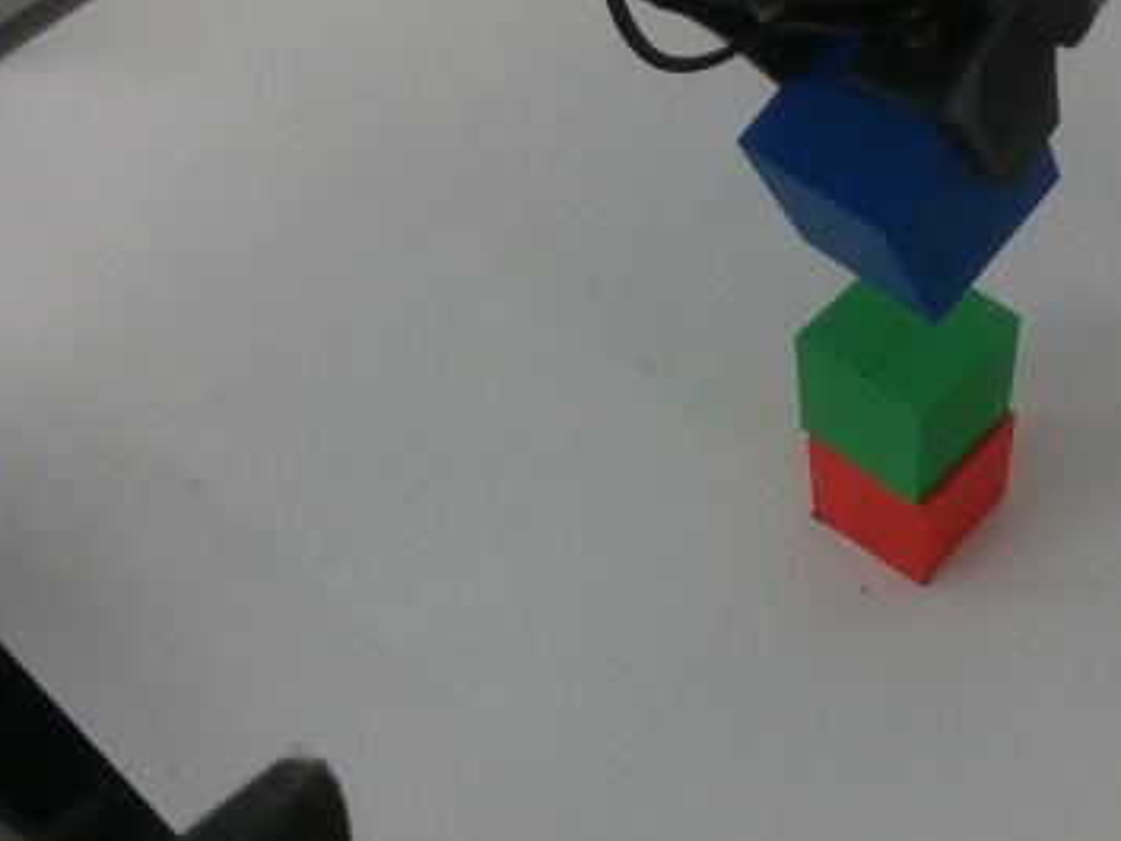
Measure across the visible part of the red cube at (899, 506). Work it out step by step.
Real size: about 6.7 cm
Edges: (817, 517), (1006, 492)
Size in the image = sqrt((1006 - 817)^2 + (517 - 492)^2) = 191 px
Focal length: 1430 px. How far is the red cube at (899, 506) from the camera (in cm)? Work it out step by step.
Distance = focal length * real size / size in the image = 1430 * 6.7 / 191 = 50.2 cm
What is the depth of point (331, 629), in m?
0.510
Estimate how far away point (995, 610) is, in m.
0.491
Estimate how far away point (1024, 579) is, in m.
0.497
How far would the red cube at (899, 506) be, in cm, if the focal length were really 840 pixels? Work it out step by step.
Distance = focal length * real size / size in the image = 840 * 6.7 / 191 = 29.5 cm
